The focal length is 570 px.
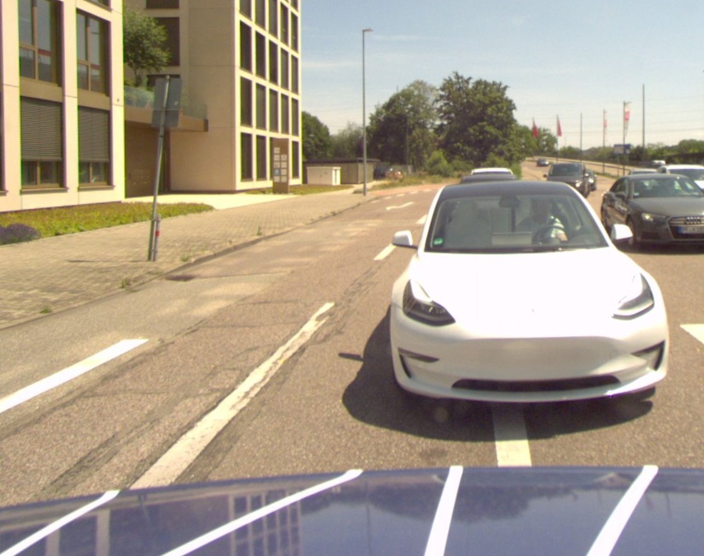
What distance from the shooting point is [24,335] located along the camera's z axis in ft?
25.6

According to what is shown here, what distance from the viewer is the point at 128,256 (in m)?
13.0

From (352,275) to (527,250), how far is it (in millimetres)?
4771

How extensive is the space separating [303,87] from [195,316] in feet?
145

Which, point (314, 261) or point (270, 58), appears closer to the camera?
point (314, 261)

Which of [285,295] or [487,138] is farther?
[487,138]

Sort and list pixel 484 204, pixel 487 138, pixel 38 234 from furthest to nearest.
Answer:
pixel 487 138 > pixel 38 234 > pixel 484 204

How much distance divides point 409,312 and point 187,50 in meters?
36.4

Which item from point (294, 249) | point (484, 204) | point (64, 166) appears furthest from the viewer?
point (64, 166)

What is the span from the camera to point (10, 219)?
18.4m

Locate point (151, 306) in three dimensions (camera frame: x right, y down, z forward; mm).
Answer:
(-2684, 316, 8935)

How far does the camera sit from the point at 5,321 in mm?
8386

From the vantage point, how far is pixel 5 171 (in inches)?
763

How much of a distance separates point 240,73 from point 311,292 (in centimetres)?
3045

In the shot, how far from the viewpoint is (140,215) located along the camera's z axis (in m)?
19.5

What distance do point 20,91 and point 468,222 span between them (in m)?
18.9

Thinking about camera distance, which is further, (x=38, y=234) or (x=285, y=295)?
(x=38, y=234)

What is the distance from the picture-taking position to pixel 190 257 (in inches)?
495

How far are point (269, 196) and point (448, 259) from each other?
29.6 meters

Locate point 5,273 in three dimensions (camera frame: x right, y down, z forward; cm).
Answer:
(-586, -23, 1151)

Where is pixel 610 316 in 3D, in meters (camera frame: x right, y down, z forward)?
(1.64, 0.24, 3.46)

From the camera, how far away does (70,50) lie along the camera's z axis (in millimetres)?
21460

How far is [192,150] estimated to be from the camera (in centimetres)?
3685
